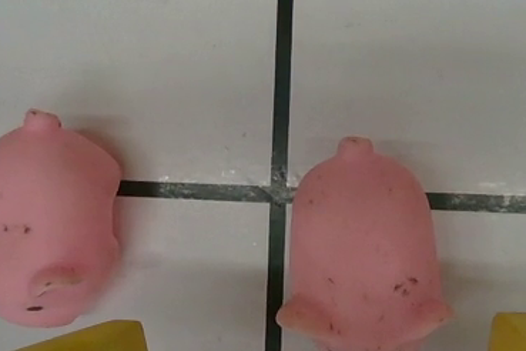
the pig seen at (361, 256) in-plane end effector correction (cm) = right by 1, then up by 0
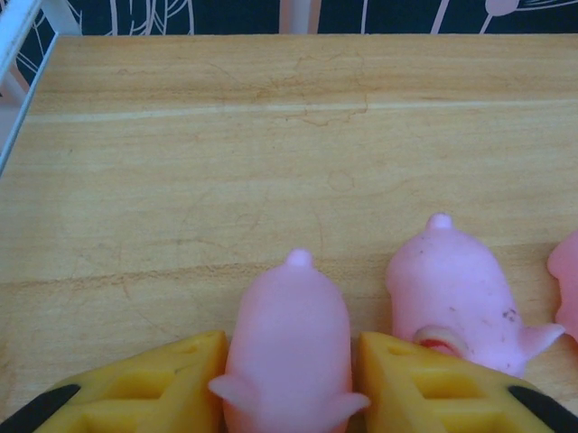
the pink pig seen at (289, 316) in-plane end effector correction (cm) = left by 0, then up by 2
